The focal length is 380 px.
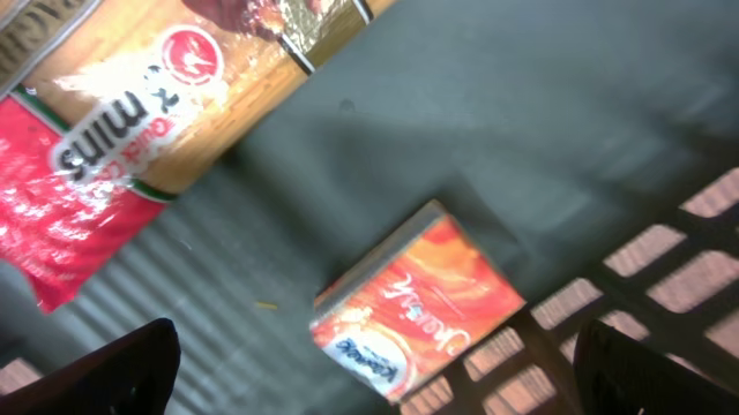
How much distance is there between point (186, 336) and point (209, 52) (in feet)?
0.301

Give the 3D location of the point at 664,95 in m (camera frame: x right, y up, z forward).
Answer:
(0.122, 0.048, 0.155)

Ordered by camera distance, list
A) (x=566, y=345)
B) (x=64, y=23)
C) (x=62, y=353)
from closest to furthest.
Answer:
(x=64, y=23), (x=566, y=345), (x=62, y=353)

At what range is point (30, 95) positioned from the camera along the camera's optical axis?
12.3 cm

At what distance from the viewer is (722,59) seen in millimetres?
151

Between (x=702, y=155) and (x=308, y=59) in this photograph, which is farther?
(x=702, y=155)

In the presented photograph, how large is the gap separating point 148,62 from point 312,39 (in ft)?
0.181

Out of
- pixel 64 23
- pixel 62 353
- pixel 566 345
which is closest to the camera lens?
pixel 64 23

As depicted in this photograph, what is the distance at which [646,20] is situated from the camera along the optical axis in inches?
5.84

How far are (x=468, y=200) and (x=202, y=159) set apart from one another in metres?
0.112

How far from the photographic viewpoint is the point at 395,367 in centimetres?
15.7

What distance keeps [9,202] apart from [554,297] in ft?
0.701

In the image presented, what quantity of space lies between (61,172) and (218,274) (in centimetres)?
7.4

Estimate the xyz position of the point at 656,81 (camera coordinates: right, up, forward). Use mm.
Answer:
(118, 53, 154)

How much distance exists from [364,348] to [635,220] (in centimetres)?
12.8

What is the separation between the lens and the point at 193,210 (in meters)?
0.169

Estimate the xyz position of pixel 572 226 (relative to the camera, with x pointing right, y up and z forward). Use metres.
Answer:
(0.090, -0.008, 0.168)

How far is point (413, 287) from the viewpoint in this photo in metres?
0.149

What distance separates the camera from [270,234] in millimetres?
172

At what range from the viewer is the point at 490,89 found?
15.5 centimetres

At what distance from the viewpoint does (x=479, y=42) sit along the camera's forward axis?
0.151m

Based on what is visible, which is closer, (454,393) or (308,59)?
(308,59)
